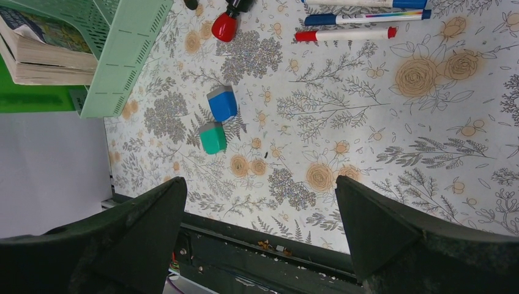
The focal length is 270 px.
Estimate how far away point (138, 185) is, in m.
0.665
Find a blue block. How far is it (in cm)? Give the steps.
Pixel: (220, 97)
Opposite edges: (217, 88), (228, 119)
Size in the image = sqrt((228 - 217)**2 + (119 - 88)**2) = 33 px
Actual size ~ 5.4 cm
Distance = focal length * actual size / size in the image = 270 * 5.4 / 33 = 44.2 cm
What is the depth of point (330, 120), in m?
0.355
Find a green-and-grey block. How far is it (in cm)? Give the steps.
Pixel: (211, 133)
Opposite edges: (209, 123), (216, 152)
Size in the image = sqrt((216 - 209)**2 + (152 - 123)**2) = 30 px
Actual size ~ 5.2 cm
Distance = focal length * actual size / size in the image = 270 * 5.2 / 30 = 46.8 cm
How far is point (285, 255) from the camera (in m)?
0.455
